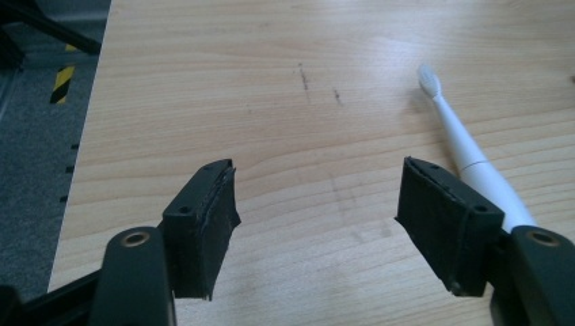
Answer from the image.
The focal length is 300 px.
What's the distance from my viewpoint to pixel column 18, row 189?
Its depth is about 81.0 centimetres.
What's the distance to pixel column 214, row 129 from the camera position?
Estimated at 19.2 centimetres.
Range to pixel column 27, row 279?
Around 68.9 centimetres.
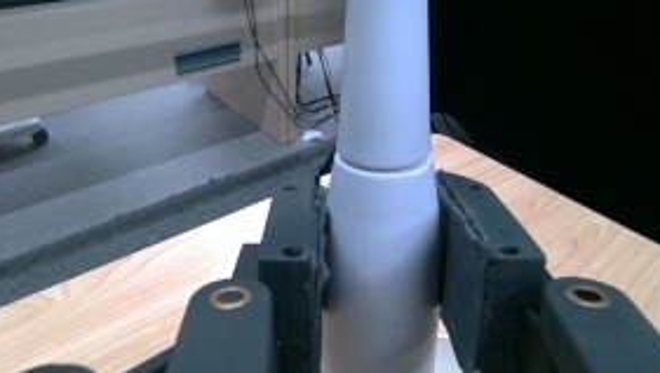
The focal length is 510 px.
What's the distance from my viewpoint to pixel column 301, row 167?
Its depth is about 171.4 centimetres.
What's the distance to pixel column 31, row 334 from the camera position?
Estimated at 39.1 centimetres.
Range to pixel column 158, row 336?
Around 39.5 centimetres.
